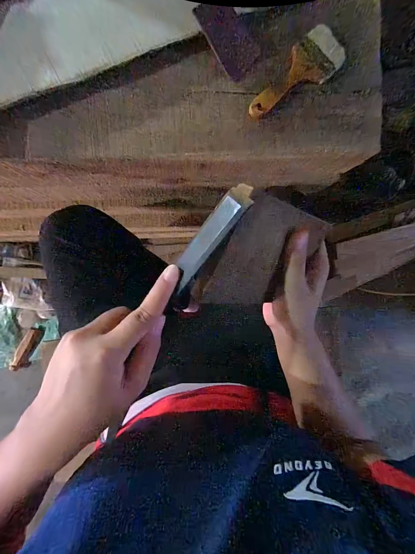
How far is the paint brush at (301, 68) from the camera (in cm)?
40.9
